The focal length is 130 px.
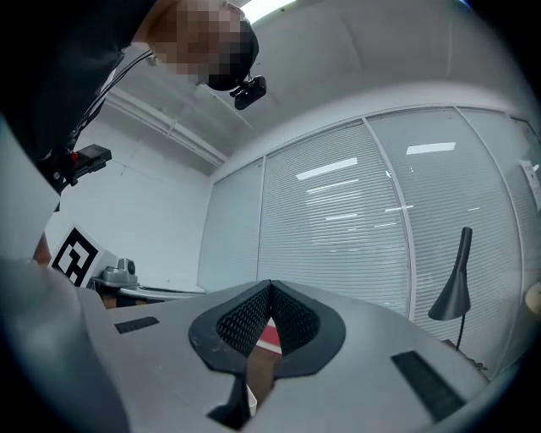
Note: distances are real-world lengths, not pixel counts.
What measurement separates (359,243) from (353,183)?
16.80 inches

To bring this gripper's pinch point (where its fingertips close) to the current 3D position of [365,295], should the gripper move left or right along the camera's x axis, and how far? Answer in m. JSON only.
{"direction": "right", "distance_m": 0.558}

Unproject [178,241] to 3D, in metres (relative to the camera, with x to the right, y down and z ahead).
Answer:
(-1.275, 0.336, 1.539)

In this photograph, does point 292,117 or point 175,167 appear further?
point 175,167

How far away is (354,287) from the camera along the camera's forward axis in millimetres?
631

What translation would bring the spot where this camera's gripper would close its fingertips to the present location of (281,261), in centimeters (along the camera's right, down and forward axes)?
(9.1, 29.3, 85.6)

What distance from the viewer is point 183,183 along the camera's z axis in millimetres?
1740

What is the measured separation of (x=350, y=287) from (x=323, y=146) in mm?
1134

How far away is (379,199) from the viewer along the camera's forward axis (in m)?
0.683

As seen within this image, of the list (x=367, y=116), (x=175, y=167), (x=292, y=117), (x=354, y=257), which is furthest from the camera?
(x=175, y=167)

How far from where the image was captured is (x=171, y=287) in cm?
120.0

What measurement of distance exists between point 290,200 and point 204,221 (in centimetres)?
143.0

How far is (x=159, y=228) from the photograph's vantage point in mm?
1375

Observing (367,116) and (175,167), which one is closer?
(367,116)

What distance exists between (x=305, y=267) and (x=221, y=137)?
2.599 meters

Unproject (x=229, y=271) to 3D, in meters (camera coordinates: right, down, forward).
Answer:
(-0.436, 0.575, 1.255)

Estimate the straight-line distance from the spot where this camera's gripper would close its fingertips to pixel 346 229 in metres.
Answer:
0.825

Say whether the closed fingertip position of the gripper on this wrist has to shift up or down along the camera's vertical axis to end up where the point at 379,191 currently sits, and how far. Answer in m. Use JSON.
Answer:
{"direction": "up", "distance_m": 0.222}

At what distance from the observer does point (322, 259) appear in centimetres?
79.8

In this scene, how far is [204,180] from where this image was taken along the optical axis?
203.2cm

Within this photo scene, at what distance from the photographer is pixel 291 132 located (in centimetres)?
133.0

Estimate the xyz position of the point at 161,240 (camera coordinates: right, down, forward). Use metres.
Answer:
(-1.434, 0.308, 1.376)

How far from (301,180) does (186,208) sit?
1659mm

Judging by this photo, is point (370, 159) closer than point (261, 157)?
Yes

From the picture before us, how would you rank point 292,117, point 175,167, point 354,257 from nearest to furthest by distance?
point 354,257 < point 292,117 < point 175,167

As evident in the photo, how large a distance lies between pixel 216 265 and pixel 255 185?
1.031 meters

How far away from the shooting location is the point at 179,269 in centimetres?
146.6
